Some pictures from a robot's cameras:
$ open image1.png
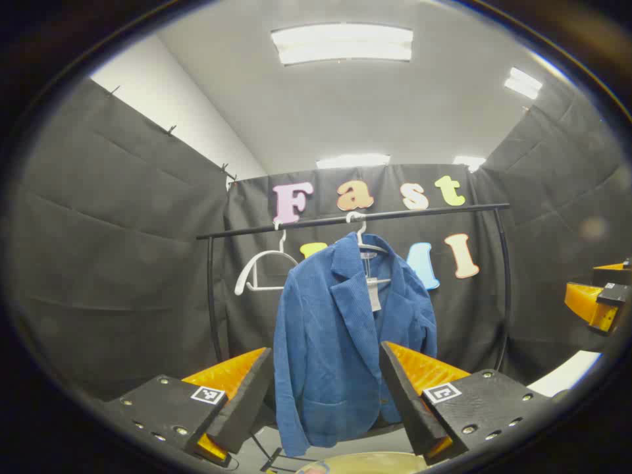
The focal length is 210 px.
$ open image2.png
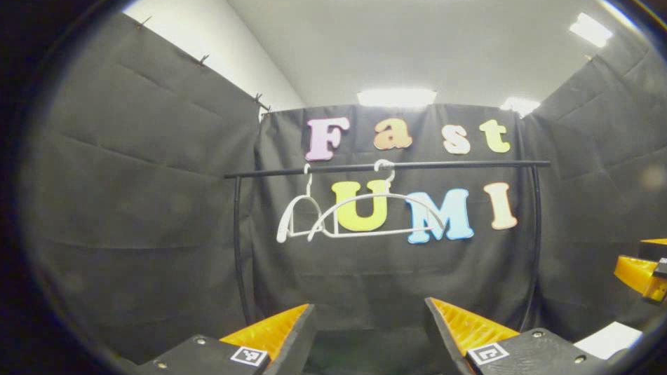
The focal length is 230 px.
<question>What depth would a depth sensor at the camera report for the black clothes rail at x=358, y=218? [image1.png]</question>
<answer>20.7 inches</answer>
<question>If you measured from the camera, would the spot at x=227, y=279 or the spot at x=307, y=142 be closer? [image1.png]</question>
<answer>the spot at x=227, y=279</answer>
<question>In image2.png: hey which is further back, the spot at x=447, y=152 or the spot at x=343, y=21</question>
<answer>the spot at x=343, y=21</answer>
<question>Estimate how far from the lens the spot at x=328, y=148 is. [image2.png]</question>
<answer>55.3 inches</answer>
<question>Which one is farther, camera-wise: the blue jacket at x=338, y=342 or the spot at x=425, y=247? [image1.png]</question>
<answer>the spot at x=425, y=247</answer>
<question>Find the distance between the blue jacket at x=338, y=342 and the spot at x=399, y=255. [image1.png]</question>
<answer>33.6 inches</answer>
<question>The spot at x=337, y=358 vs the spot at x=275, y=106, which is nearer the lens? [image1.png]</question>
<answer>the spot at x=337, y=358</answer>
